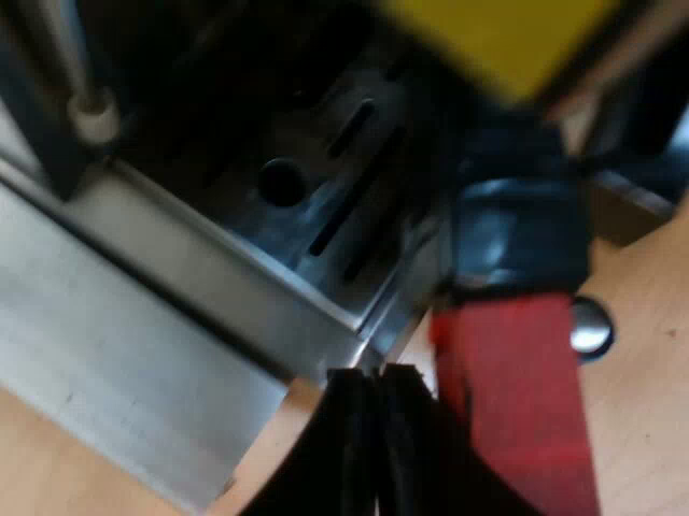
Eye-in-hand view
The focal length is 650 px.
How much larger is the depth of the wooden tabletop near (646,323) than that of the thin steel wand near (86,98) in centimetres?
About 12.5 centimeters further away.

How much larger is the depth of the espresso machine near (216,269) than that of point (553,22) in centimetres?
About 14.6 centimeters further away.

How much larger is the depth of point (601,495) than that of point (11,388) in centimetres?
About 8.6 centimeters further away.

